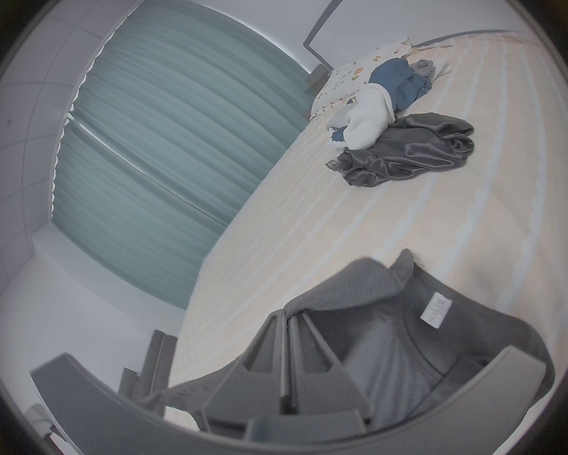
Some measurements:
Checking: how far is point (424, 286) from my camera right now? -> 4.7 in
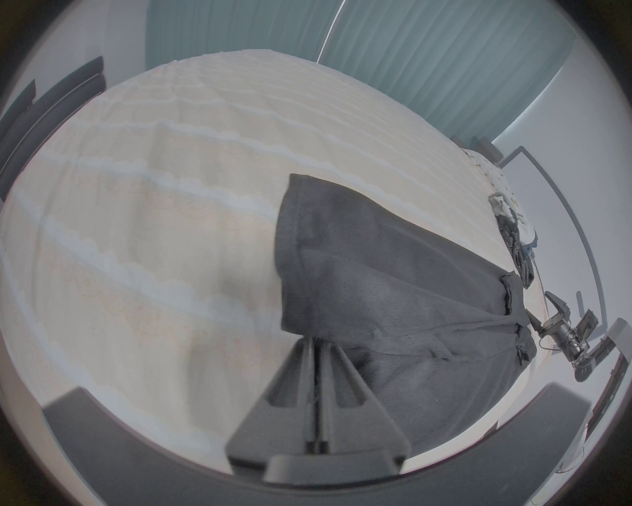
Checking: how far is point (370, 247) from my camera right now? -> 5.4 in
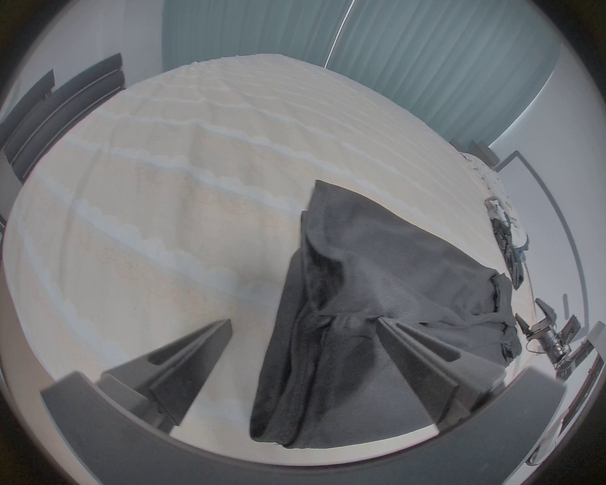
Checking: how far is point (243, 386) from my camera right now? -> 2.8 in
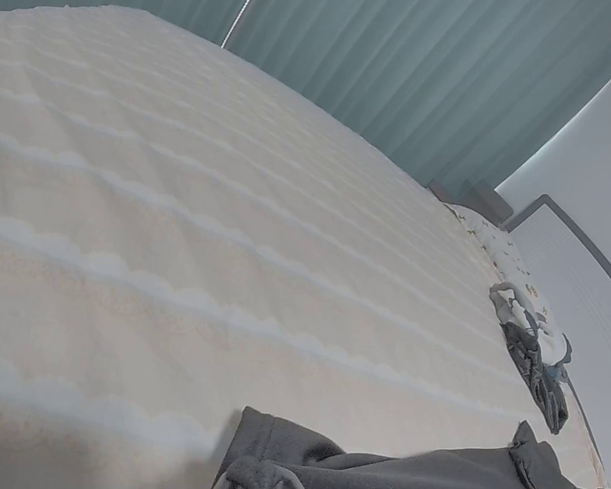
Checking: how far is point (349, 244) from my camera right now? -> 14.8 in
